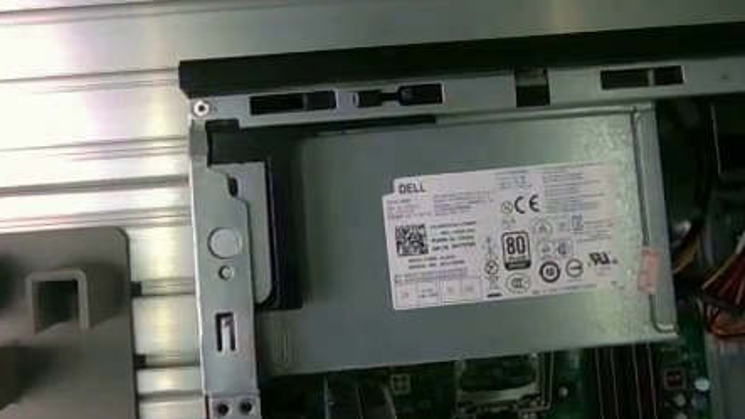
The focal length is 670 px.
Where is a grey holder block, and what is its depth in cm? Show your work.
Location: (76, 293)
Opposite edges: (28, 303), (120, 294)
Size in the image = sqrt((120 - 28)^2 + (303 - 294)^2) = 92 px
True size: about 4.9 cm
Distance from the camera = focal length * true size / size in the image = 670 * 4.9 / 92 = 35.7 cm
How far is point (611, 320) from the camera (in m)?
0.22
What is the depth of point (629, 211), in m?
0.22
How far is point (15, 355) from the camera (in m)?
0.36
